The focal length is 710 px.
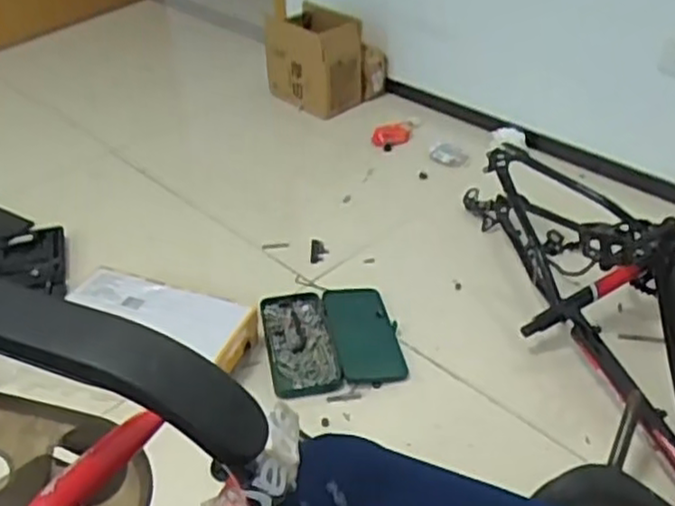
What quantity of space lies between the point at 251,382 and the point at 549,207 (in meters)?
0.749

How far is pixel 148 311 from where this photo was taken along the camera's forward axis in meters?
1.358

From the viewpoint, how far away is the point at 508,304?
4.676 feet

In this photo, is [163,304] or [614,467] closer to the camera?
[614,467]

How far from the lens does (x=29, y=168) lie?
1845mm

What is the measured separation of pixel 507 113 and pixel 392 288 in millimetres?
635

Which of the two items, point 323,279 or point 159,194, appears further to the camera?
point 159,194

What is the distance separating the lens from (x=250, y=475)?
442 mm

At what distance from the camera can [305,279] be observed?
4.798ft

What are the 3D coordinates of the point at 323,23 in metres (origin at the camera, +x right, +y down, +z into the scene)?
(-0.039, -0.663, 2.068)

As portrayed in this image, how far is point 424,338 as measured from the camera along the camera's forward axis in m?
1.339

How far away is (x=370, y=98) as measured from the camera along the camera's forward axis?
6.567ft

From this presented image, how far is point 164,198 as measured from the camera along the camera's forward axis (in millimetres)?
1730

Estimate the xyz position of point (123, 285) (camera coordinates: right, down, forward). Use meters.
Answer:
(-0.403, 0.062, 1.337)

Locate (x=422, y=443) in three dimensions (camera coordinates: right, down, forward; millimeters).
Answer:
(141, 316, 1190)

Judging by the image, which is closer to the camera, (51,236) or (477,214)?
(51,236)

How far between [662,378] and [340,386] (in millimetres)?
606

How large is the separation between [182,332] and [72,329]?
0.977 m

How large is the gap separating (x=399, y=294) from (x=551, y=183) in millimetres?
387

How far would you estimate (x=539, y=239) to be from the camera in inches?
62.24

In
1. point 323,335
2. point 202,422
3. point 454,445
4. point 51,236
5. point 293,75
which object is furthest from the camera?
point 293,75

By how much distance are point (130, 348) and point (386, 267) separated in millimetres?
1102

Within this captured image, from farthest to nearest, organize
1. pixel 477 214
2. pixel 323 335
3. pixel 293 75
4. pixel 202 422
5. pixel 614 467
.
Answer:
pixel 293 75, pixel 477 214, pixel 323 335, pixel 614 467, pixel 202 422
